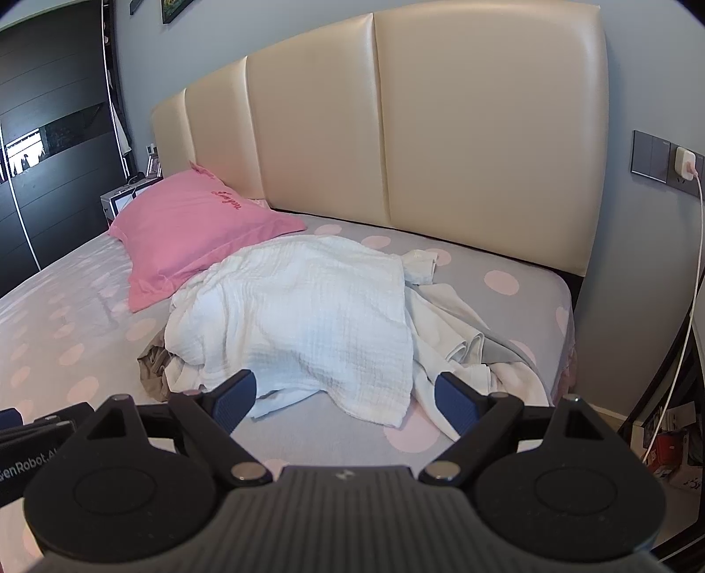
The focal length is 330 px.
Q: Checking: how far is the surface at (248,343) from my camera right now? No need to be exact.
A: ~36 cm
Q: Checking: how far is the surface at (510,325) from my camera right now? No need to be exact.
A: ~47 cm
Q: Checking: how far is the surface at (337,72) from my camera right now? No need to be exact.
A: ~65 cm
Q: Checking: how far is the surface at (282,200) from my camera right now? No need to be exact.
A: ~101 cm
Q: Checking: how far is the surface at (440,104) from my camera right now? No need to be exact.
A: ~56 cm
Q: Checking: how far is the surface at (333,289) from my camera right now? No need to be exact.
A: ~41 cm
